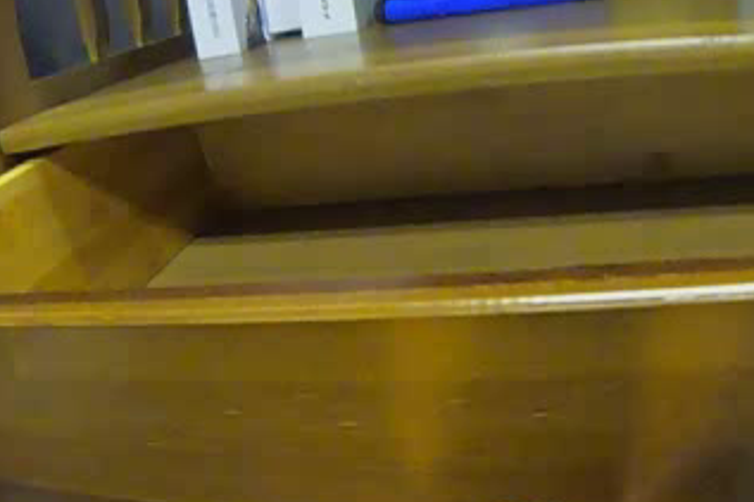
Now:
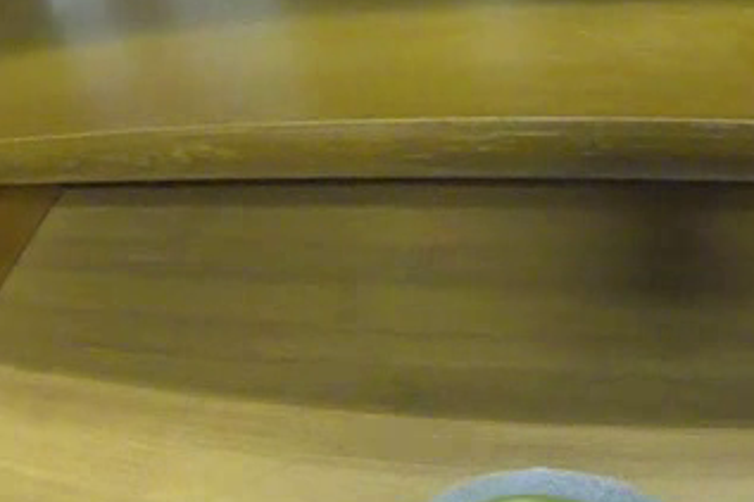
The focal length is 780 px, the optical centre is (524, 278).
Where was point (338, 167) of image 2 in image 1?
[452, 84]
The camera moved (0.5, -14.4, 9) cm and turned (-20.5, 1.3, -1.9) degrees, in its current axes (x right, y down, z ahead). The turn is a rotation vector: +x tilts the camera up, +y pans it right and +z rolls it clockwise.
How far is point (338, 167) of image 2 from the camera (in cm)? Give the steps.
Match in image 1: (452, 84)
Lens distortion: too large to triangulate
Depth by eye: about 12.9 cm
